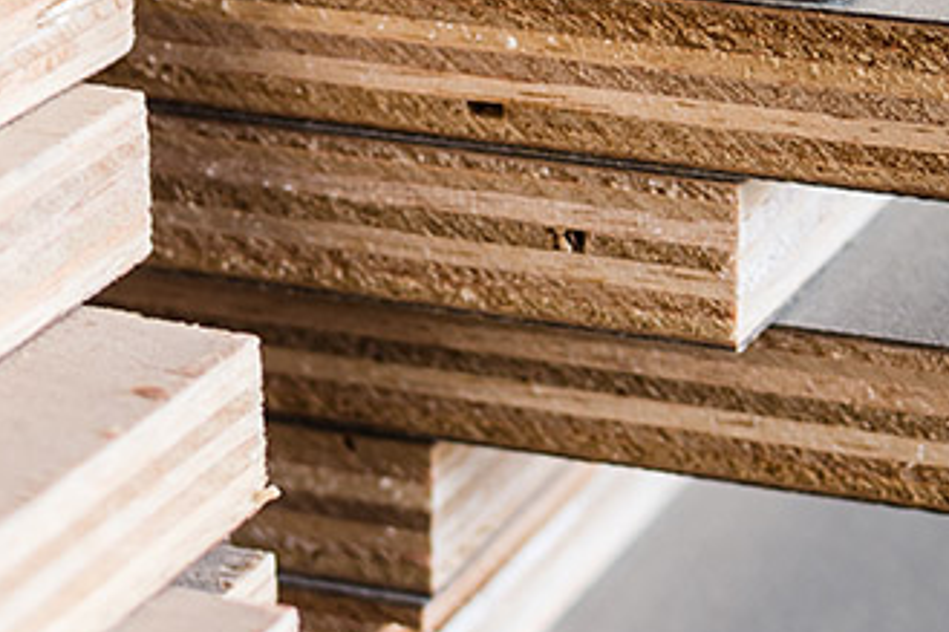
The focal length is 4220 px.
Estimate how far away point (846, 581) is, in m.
0.61
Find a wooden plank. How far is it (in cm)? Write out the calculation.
Location: (488, 229)
Edges: (154, 189), (823, 264)
Size in the image = √((823 − 154)² + (264 − 189)²) = 673 px
Physical size ≈ 7.8 cm
Distance from the camera = focal length × physical size ÷ size in the image = 4220 × 7.8 ÷ 673 = 48.9 cm
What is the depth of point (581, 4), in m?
0.47
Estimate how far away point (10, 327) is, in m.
0.42
